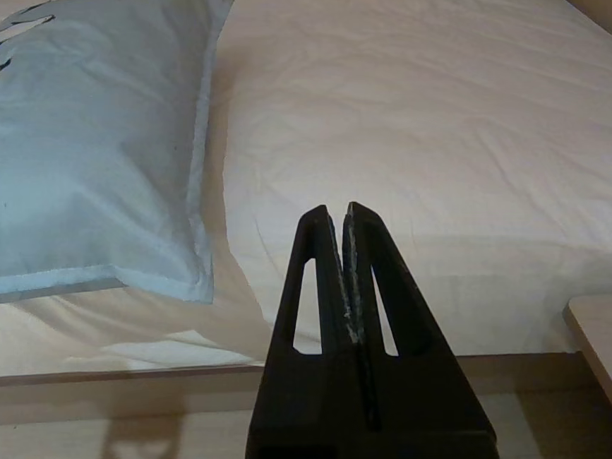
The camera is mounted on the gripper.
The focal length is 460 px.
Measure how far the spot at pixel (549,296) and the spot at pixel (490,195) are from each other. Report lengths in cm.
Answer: 15.7
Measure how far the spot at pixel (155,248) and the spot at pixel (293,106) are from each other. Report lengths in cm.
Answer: 35.0
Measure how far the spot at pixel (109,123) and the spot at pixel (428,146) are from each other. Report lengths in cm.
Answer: 38.5
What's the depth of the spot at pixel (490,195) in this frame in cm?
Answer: 54.2
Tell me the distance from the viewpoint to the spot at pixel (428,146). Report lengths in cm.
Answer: 59.6
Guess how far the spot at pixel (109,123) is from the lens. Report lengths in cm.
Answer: 42.3
